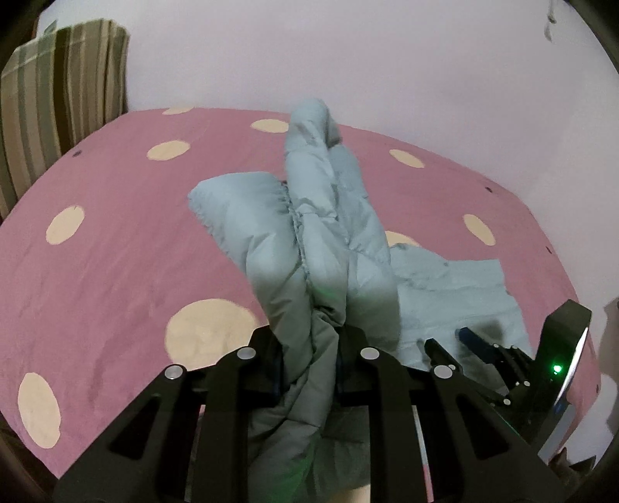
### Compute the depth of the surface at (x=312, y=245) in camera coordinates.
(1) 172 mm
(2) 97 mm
2

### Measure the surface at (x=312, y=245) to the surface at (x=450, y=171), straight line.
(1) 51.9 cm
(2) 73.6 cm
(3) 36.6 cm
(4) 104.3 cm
2

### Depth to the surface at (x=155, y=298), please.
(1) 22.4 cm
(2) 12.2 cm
1

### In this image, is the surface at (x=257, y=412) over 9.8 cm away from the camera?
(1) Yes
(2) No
2

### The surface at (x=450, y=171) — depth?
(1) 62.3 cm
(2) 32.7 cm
1

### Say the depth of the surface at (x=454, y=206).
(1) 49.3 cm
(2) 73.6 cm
1

